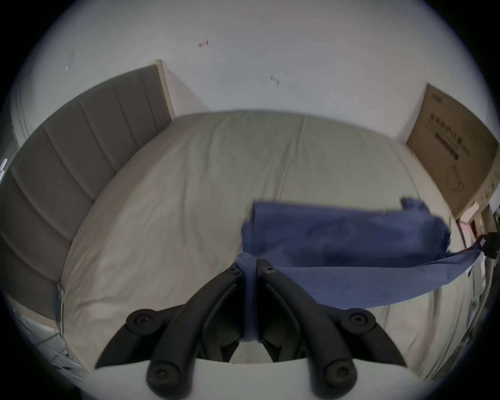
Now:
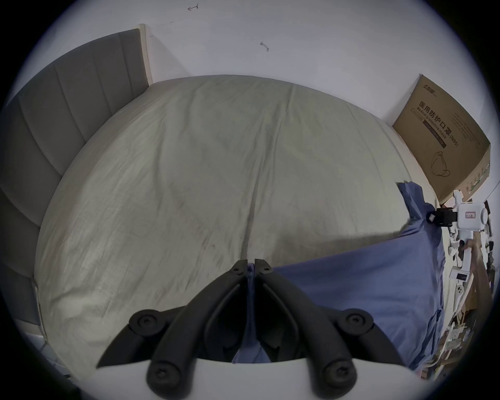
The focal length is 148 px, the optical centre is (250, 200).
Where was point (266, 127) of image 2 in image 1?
[275, 170]
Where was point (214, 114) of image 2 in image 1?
[230, 157]
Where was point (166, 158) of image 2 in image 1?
[190, 202]
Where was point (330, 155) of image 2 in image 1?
[333, 193]
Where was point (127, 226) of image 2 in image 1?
[159, 255]
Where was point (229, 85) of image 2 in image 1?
[244, 122]
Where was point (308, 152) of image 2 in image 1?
[312, 193]
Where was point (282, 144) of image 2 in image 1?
[288, 187]
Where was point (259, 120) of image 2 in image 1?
[270, 163]
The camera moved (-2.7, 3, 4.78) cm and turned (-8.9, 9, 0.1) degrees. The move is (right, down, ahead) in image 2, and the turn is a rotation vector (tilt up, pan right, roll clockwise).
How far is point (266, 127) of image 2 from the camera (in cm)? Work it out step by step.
Match in image 1: (275, 170)
Lens distortion: too large to triangulate
Depth by eye ≈ 28.9 cm
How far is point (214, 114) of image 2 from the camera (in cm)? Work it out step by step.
Match in image 1: (230, 157)
Lens distortion: too large to triangulate
Depth by eye ≈ 30.2 cm
